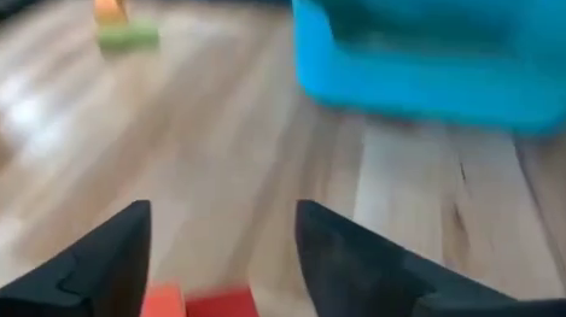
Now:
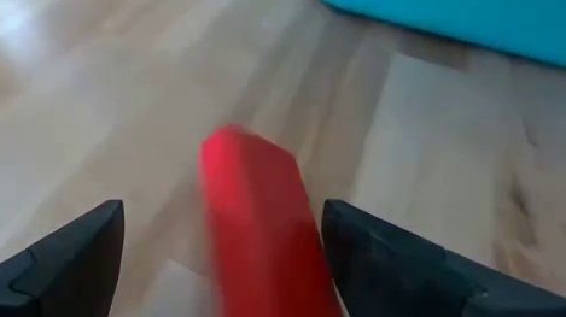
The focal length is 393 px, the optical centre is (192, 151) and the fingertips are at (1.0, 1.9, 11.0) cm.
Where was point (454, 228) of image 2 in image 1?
[415, 244]
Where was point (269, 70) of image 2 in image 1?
[283, 153]
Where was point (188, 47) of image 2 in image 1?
[225, 146]
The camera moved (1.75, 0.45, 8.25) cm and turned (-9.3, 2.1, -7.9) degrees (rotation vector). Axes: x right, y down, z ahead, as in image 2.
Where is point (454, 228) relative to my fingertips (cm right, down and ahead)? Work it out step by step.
Same point in image 1: (415, 244)
Lens distortion: small
Without the rotation = (415, 244) rotated by (9.3, -2.1, 7.9) degrees = (380, 205)
Disparity in x = 380 - 454 = -74 px
Pixels from centre = 380 - 192 = 188 px
Depth = (focal length · move right - pixels from centre · move ahead) / disparity = (393 · 1.75 - 188 · 8.25) / (-74) = (687.75 - 1551) / (-74) = -863.25 / (-74) = 11.7 cm
Right of the camera ≈ 8.0 cm
Down from the camera ≈ 2.3 cm
From the fingertips = (right, down, depth) - fingertips = (8.0, 2.3, 11.7) - (1.0, 1.9, 11.0) = (7.0, 0.4, 0.7) cm
If I closed now, would that point be between the fingertips? no
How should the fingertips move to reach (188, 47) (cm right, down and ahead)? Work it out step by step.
Same point in image 1: (225, 146)
Lens distortion: small
Without the rotation = (225, 146) rotated by (9.3, -2.1, 7.9) degrees = (216, 85)
Disparity in y = 85 - 47 = 38 px
Pixels from centre = 85 - 151 = -66 px
Depth = (focal length · move down - pixels from centre · move ahead) / disparity = (393 · 0.45 - (-66) · 8.25) / 38 = (176.85 - (-544.5)) / 38 = 721.35 / 38 = 19.0 cm
Right of the camera = (x - centre x) · depth / focal length = (188 - 192) · 19.0 / 393 = -0.2 cm
Down from the camera = (y - centre y) · depth / focal length = (47 - 151) · 19.0 / 393 = -5.0 cm
From the fingertips = (right, down, depth) - fingertips = (-0.2, -5.0, 19.0) - (1.0, 1.9, 11.0) = (-1.2, -6.9, 8.0) cm
If I closed now, would that point be between the fingertips? no
